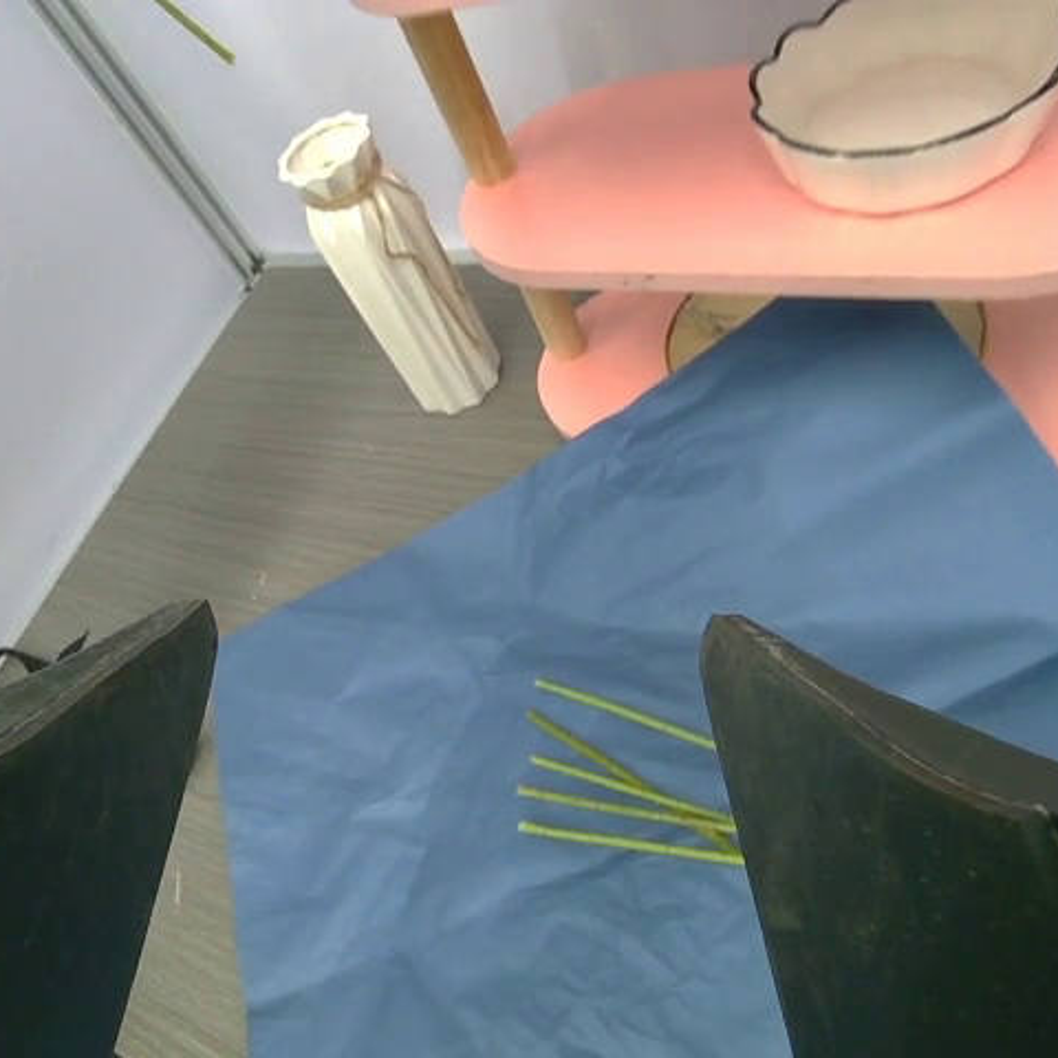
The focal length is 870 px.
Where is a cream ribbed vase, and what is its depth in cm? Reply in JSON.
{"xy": [369, 225], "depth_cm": 58.3}
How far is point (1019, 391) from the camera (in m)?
0.509
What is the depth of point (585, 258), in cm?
48.0
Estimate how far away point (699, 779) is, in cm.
49.2
